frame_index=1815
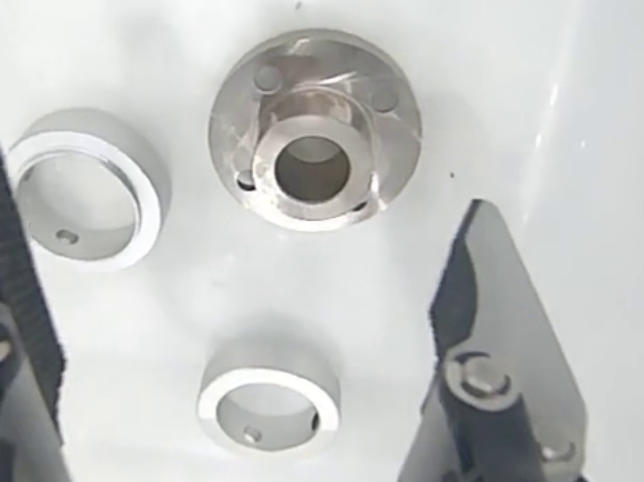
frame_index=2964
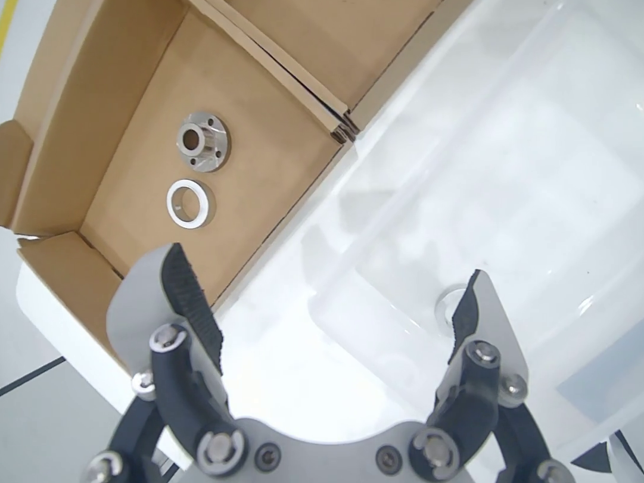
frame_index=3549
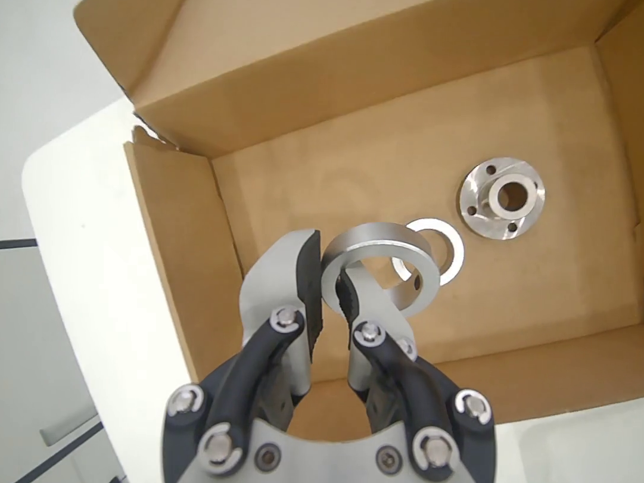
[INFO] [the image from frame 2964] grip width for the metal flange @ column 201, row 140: 1.9 inches
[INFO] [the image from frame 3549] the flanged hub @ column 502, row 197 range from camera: 7.6 inches
